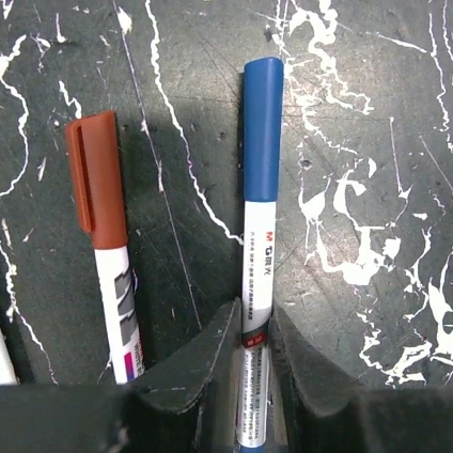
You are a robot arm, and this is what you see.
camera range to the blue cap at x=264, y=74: 12.0 cm
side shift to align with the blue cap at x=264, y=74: right: 0.3 cm
